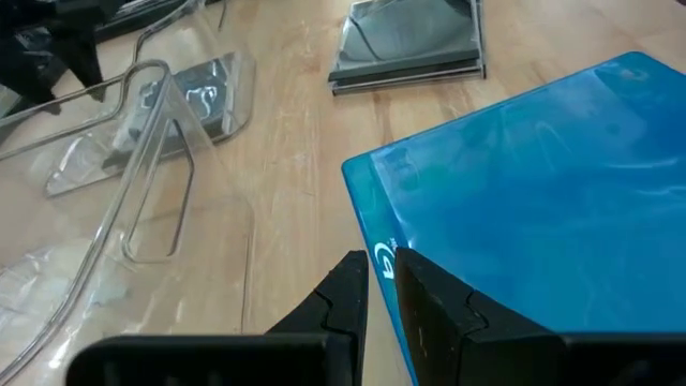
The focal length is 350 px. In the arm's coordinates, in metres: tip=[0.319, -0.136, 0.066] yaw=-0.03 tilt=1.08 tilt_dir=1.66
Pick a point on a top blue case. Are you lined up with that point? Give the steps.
Top blue case: pixel (374, 241)
Spot straight below the gripper: (402, 337)
Gap right in the picture: about -0.006 m
Gap up in the picture: about 0.029 m
Picture right, in the arm's axes = (cos(yaw), sin(yaw)) = (cos(-0.03), sin(-0.03)) = (1.000, -0.030)
Picture up, in the arm's axes = (-sin(yaw), cos(yaw)) = (0.030, 1.000)
Move = gap right * picture right + gap up * picture up = -0.006 * (1.000, -0.030) + 0.029 * (0.030, 1.000) = (-0.005, 0.029) m
Target = tip + move = (0.319, -0.136) + (-0.005, 0.029) = (0.314, -0.107) m
Distance to move = sqrt((-0.005)^2 + 0.029^2) = 0.029 m
Lined up (within 0.02 m)? 0.029 >= 0.02, so no
